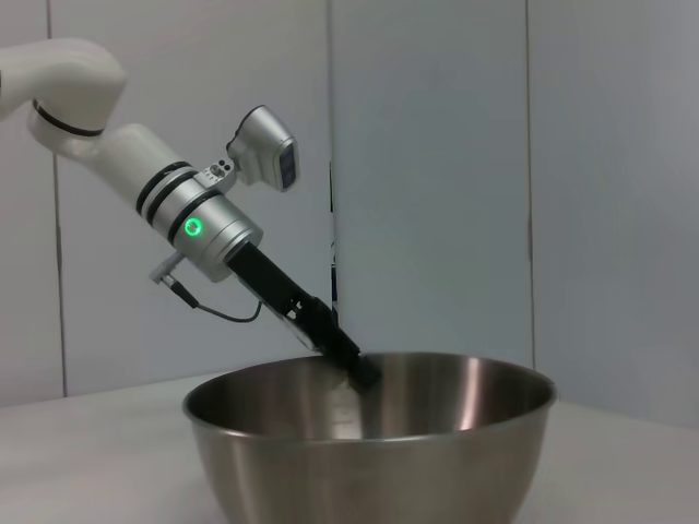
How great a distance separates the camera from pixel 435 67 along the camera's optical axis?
0.87m

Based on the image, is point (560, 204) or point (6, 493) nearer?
point (6, 493)

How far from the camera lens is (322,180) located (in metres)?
1.06

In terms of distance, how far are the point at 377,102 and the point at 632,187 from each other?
0.44 m

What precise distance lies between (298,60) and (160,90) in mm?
234

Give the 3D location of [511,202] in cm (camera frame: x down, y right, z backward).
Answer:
(-7.1, 18.0, -77.2)

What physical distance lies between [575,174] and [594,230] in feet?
0.21

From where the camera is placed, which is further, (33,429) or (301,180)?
(301,180)

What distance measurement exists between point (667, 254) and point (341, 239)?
0.55 meters

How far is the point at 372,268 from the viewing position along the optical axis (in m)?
1.00

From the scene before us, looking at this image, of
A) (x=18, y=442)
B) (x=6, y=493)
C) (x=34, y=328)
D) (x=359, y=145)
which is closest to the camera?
(x=6, y=493)

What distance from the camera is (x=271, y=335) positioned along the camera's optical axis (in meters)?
1.01

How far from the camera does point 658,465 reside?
52.0 centimetres

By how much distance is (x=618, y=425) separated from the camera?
63.2cm

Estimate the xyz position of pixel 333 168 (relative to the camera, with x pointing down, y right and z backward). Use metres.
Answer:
(-0.155, -0.038, -1.078)

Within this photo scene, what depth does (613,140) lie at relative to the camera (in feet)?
2.17

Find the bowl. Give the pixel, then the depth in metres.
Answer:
(371, 448), 0.305 metres

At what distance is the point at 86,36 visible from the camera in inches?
33.11
